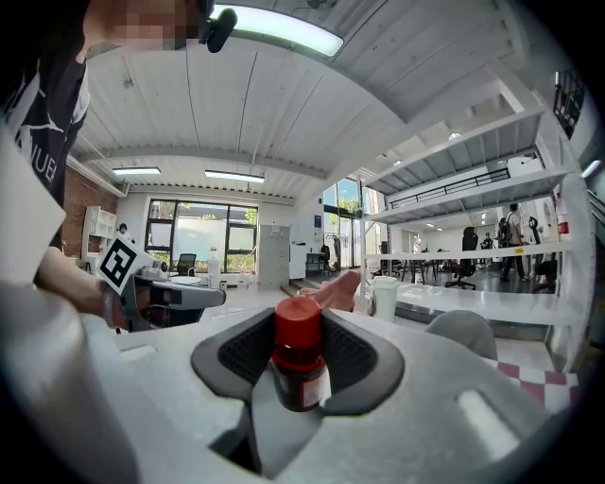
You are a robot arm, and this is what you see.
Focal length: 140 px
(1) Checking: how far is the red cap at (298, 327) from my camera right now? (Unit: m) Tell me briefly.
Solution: 0.08m.
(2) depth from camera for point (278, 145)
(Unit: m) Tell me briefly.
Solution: 2.26m or so.
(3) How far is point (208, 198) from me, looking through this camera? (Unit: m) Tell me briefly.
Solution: Around 3.97m.
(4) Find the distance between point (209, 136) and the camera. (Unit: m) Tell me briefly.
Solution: Looks like 1.85m.
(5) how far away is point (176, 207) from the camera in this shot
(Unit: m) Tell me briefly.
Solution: Maybe 3.65m.
